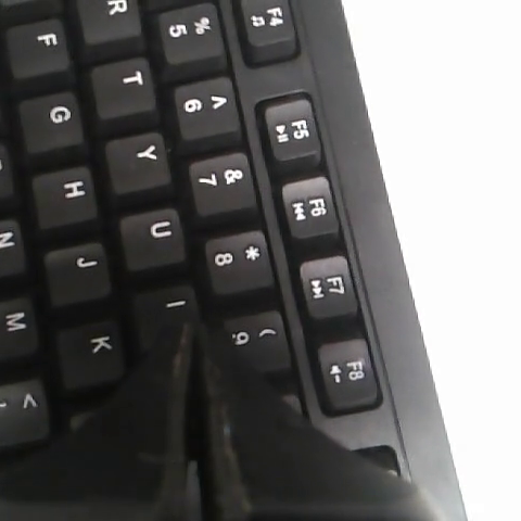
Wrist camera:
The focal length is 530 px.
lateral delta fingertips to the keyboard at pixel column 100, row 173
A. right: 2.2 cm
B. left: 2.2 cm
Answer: B
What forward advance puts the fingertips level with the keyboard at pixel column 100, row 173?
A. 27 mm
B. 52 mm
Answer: A
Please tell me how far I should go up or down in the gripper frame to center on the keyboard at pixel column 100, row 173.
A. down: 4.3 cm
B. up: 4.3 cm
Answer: B
